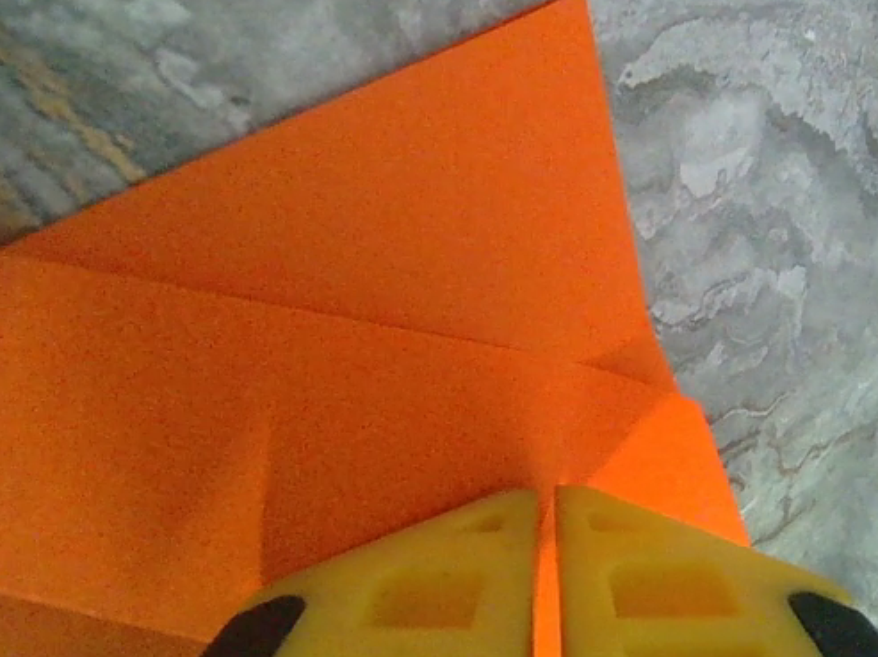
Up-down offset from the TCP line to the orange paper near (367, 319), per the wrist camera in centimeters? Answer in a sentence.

Jog 3.7 cm up.

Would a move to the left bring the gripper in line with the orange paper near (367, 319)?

yes

